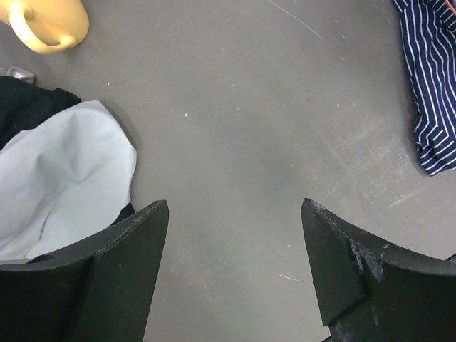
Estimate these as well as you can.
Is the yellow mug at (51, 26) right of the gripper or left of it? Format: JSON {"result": "left"}
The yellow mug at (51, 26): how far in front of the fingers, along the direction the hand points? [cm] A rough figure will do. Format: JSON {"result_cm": 22}
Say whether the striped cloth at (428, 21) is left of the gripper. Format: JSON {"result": false}
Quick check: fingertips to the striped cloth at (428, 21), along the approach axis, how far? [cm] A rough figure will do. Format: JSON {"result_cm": 22}
